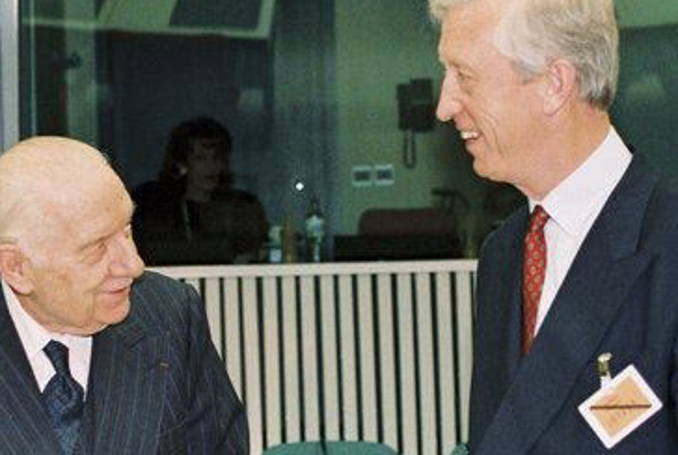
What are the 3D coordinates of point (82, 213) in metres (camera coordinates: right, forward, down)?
(-0.38, 2.50, -0.02)

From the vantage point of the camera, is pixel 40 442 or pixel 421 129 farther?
pixel 421 129

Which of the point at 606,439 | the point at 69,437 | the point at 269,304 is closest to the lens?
the point at 606,439

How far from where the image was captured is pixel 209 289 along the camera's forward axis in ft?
28.0

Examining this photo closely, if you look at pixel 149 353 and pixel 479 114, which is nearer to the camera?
pixel 479 114

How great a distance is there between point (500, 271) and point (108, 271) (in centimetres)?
58

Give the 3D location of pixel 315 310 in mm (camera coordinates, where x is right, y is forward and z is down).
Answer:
(-119, 8579, 423)

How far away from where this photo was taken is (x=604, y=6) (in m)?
2.23

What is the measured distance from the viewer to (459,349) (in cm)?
857

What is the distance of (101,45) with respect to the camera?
29.4 ft

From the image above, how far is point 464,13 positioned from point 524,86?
0.13 metres

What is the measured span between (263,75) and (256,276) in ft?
3.92

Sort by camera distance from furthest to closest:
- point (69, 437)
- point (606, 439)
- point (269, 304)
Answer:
point (269, 304) > point (69, 437) > point (606, 439)

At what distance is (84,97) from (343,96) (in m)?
1.39

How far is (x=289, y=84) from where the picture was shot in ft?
29.9

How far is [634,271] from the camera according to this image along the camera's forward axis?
2188 mm

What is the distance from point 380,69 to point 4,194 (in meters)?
6.69

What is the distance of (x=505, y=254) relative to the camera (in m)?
2.43

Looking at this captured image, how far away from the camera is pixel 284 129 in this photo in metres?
9.06

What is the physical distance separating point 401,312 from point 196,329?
5833mm

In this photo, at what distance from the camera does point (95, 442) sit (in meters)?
2.56

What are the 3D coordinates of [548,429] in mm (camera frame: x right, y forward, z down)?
(275, 2222, 266)
